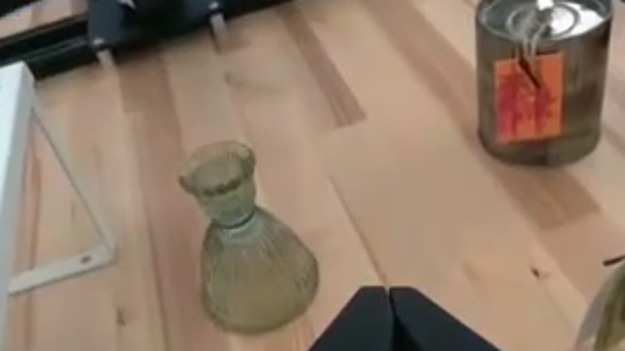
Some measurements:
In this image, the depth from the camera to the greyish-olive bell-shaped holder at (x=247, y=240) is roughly 37.2cm.
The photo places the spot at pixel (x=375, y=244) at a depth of 41.9cm.
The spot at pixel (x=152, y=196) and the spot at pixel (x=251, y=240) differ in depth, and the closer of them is the spot at pixel (x=251, y=240).
